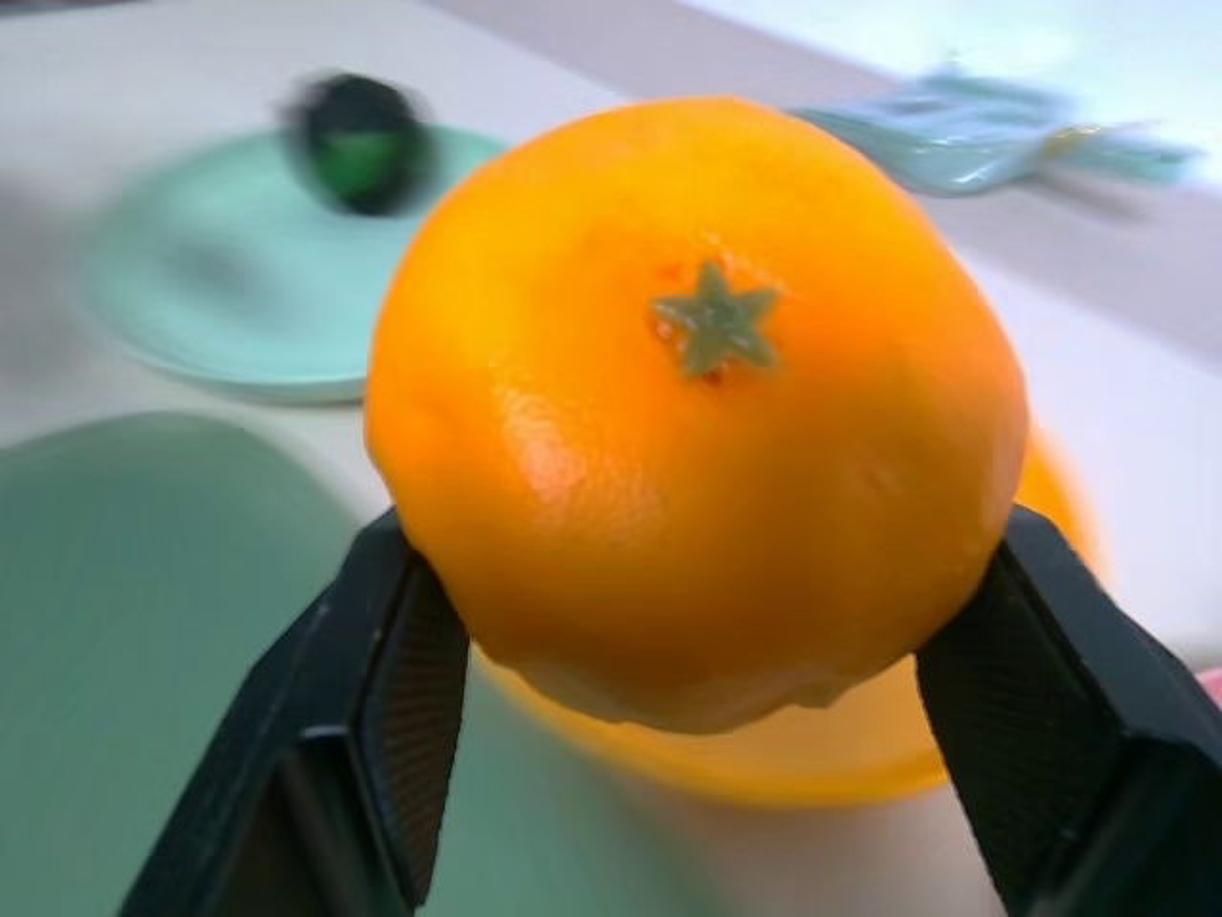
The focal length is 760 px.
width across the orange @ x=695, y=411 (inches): 2
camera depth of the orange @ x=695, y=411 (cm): 6
